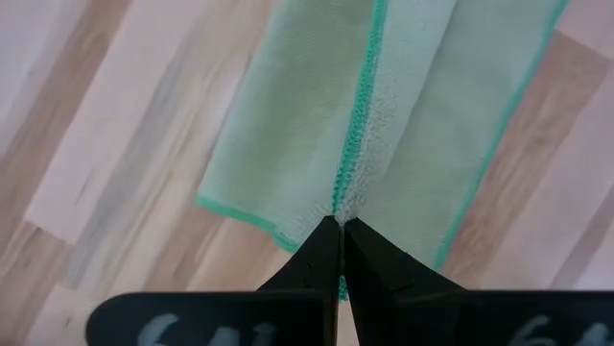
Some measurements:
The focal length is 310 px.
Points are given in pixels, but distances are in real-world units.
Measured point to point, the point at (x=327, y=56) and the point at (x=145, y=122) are 13.7cm apart.
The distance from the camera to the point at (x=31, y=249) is 22.7cm.
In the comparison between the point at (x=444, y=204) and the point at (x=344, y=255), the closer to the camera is the point at (x=344, y=255).
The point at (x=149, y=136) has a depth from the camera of 22.1cm.
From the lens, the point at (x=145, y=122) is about 22.0cm away.
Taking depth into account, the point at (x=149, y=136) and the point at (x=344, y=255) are 18.7cm apart.
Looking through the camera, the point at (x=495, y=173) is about 21.4cm away.
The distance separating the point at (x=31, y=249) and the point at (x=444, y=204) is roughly 30.2cm.
